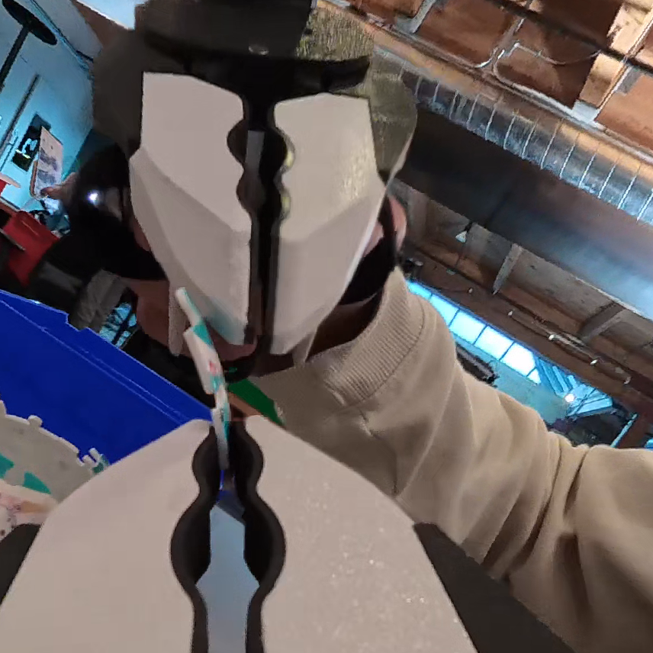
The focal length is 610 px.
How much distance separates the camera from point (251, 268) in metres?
0.132

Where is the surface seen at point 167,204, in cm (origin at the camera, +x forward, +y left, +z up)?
(14.1, 3.6, 2.5)

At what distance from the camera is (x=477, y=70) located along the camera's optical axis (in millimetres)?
4179

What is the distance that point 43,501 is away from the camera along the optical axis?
0.166 metres

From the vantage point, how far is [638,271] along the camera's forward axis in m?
4.287

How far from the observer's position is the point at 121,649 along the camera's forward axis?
6.4 centimetres

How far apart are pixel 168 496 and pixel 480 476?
310mm

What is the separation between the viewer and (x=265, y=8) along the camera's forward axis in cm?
22.1

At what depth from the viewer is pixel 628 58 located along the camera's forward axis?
3477 millimetres

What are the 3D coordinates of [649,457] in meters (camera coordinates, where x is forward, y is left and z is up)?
(0.426, -0.207, -0.091)

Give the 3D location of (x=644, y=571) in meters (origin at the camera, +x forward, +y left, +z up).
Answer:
(0.370, -0.185, -0.148)

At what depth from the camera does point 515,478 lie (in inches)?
15.24

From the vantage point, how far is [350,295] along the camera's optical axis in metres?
0.228
